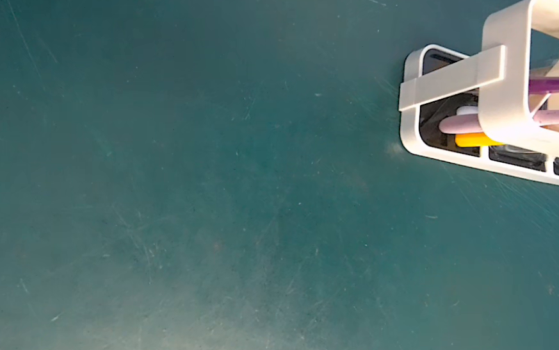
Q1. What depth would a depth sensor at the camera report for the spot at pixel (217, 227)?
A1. 28.0 centimetres.

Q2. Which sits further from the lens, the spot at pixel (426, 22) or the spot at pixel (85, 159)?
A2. The spot at pixel (426, 22).

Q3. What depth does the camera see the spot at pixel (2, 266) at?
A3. 23.8 centimetres.

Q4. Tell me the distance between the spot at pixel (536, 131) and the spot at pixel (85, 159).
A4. 26.1 centimetres.

